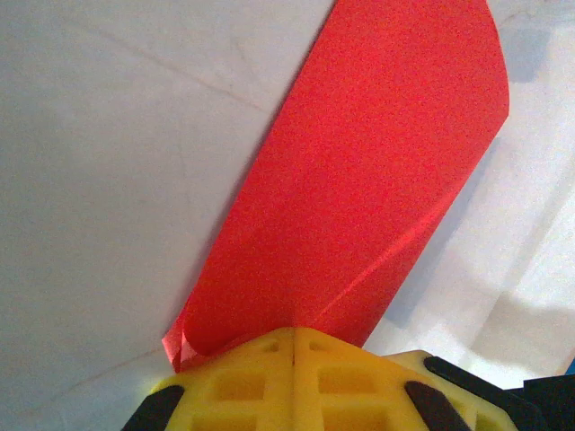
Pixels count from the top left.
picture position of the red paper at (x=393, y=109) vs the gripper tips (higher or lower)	Higher.
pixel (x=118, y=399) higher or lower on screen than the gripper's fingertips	Lower.
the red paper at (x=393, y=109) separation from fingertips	65 millimeters.
